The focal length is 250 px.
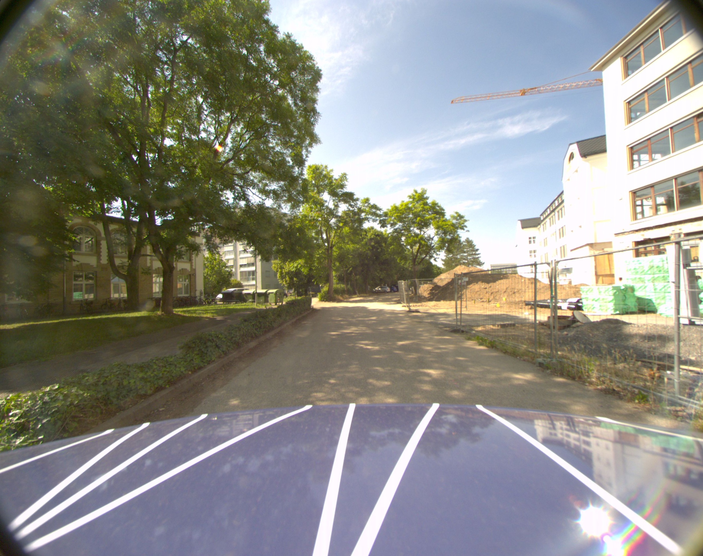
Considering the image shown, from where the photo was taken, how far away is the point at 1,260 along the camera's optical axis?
7734 mm

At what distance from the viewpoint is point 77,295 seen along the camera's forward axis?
21029 millimetres

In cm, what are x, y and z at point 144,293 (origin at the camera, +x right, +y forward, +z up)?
(-1851, 2196, -113)

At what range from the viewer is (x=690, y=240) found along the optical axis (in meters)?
17.2

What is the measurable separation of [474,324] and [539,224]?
246 ft

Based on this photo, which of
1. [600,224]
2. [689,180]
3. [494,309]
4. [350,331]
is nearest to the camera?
[350,331]

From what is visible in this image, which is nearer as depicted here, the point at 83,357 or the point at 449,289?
the point at 83,357

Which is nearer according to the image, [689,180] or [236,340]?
[236,340]

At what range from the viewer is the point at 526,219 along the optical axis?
7192cm

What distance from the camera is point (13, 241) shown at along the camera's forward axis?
27.4ft

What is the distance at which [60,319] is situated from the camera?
46.5 feet

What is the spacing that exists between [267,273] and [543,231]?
71.2 m

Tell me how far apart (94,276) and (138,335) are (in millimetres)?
17131

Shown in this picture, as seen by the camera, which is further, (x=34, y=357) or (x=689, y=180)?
(x=689, y=180)

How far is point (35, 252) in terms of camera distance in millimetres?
8901

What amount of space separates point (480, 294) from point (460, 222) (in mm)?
7602

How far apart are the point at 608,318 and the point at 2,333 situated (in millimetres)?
25435

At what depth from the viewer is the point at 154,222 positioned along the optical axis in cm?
991

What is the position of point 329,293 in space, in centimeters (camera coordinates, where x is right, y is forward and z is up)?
(-243, 2613, -129)

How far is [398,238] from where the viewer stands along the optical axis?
2965 cm

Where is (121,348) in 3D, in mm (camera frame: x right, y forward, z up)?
(-6431, 6845, -1888)

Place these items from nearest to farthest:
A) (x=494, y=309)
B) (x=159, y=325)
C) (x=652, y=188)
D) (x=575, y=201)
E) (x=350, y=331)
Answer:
(x=350, y=331), (x=159, y=325), (x=494, y=309), (x=652, y=188), (x=575, y=201)

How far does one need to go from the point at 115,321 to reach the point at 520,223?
9109 centimetres
